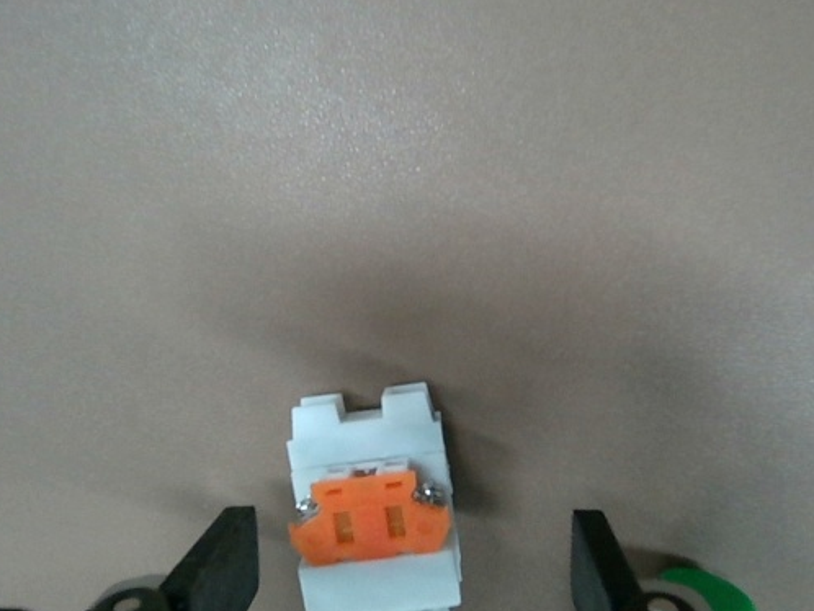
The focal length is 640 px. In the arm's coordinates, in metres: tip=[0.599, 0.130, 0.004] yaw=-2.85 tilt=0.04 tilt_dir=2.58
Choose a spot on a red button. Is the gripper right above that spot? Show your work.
Red button: at (375, 544)
Going straight down, the gripper lands at: (413, 553)
Error right in the image: about -0.007 m
Error up in the image: about 0.011 m
Image right, in the arm's axes = (cos(yaw), sin(yaw)) = (cos(-2.85), sin(-2.85)) = (-0.958, -0.287)
Image up, in the arm's axes = (-sin(yaw), cos(yaw)) = (0.287, -0.958)
Move = error right * image right + error up * image up = -0.007 * (-0.958, -0.287) + 0.011 * (0.287, -0.958) = (0.010, -0.009) m
Target = tip + move = (0.599, 0.130) + (0.010, -0.009) = (0.609, 0.121) m
Distance to move = sqrt(0.010^2 + (-0.009)^2) = 0.013 m
Lined up (within 0.02 m)? 0.013 < 0.02, so yes
